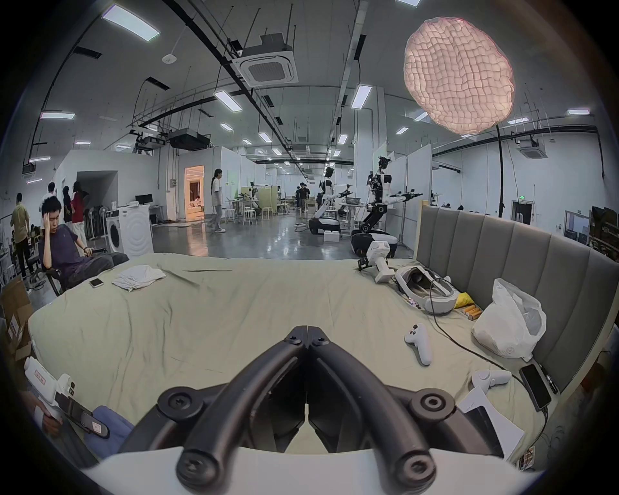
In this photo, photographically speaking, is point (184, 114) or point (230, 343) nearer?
point (230, 343)

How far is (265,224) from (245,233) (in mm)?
1140

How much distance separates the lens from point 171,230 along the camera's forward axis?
14.532 ft

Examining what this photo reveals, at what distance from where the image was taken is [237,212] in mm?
5881

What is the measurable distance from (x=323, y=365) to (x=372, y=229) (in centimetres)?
293.0

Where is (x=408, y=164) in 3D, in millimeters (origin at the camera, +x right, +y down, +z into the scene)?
(1796, -1519, 2786)

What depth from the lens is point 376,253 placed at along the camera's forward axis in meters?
0.809

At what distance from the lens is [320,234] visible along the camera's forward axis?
13.124ft

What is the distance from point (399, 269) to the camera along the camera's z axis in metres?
0.731

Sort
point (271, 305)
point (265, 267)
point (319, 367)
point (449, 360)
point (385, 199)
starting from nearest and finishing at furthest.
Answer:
point (319, 367)
point (449, 360)
point (271, 305)
point (265, 267)
point (385, 199)

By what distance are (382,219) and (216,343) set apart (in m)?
4.320

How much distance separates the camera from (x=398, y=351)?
381mm

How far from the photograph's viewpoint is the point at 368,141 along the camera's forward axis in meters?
5.091

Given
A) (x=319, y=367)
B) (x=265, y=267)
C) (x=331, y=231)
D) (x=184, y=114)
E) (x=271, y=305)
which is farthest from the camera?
(x=184, y=114)

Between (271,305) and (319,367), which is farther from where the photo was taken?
(271,305)

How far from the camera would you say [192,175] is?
606.0 cm

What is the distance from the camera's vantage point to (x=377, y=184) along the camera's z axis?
2426mm

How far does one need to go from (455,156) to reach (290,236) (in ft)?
25.825

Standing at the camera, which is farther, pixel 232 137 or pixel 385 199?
pixel 232 137

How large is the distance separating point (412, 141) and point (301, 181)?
4.909 m

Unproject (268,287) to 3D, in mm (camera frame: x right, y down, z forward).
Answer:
(-164, 157, 703)

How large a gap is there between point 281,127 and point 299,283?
798.0 centimetres

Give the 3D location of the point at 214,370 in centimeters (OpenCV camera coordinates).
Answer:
(-20.8, 26.7, 30.6)
